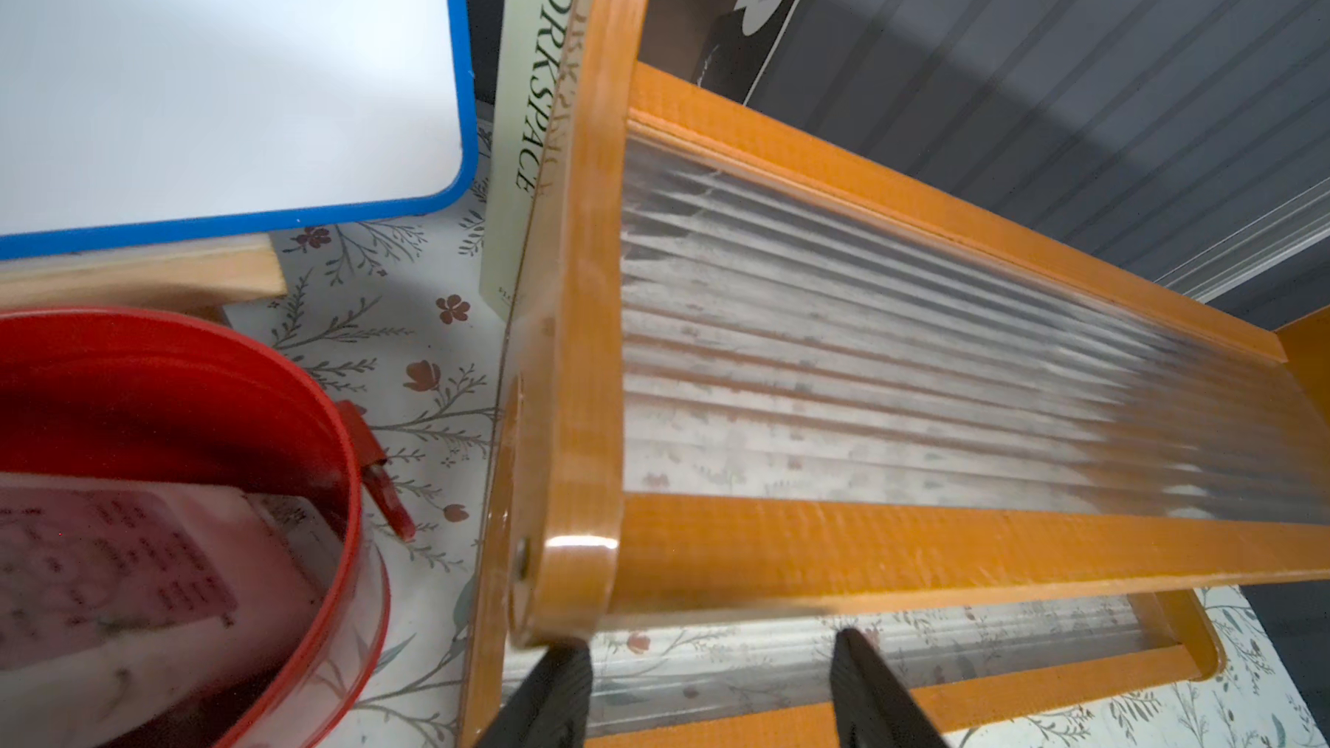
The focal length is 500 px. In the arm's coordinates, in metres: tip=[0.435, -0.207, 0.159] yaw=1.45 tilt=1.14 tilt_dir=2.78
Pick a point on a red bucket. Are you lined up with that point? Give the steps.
Red bucket: pixel (135, 394)
Where the gripper would land if lowered straight down: (707, 652)
Gap right in the picture ≈ -0.128 m
Gap up in the picture ≈ 0.054 m
Picture right, in the arm's axes = (cos(yaw), sin(yaw)) = (cos(1.45), sin(1.45)) = (0.121, 0.993)
Picture up, in the arm's axes = (-sin(yaw), cos(yaw)) = (-0.993, 0.121)
Move = gap right × picture right + gap up × picture up = -0.128 × (0.121, 0.993) + 0.054 × (-0.993, 0.121) = (-0.069, -0.121) m
Target = tip + move = (0.435, -0.207) + (-0.069, -0.121) = (0.366, -0.328) m
Distance to move = √((-0.069)² + (-0.121)²) = 0.139 m
Lined up (within 0.02 m)? 0.139 ≥ 0.02, so no
